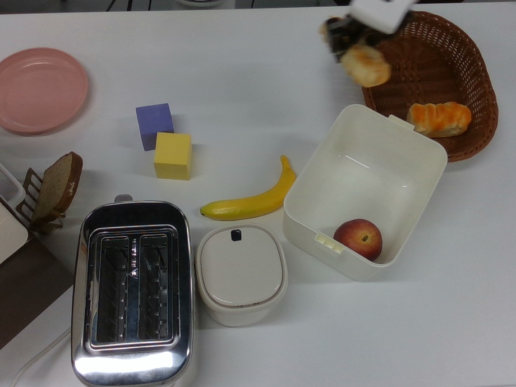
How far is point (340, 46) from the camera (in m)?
0.785
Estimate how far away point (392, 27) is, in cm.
62.0
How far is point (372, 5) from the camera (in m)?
0.614
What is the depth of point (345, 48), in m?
0.783
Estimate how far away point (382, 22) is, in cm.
61.9
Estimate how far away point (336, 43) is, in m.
0.761
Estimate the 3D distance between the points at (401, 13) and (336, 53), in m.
0.195
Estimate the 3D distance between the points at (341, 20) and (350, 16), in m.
0.014
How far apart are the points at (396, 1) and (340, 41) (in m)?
0.169
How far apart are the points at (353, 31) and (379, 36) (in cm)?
4.9
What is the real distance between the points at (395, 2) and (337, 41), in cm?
15.0
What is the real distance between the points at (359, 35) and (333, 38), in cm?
4.0
